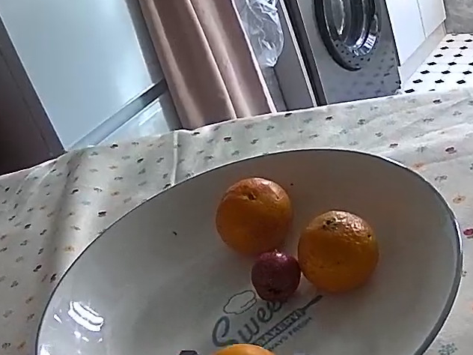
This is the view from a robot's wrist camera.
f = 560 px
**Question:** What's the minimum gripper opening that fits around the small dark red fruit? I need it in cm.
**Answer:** Approximately 2.5 centimetres

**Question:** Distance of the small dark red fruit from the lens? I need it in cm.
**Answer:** Approximately 27.1 centimetres

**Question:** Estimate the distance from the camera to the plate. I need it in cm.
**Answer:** Approximately 29.3 centimetres

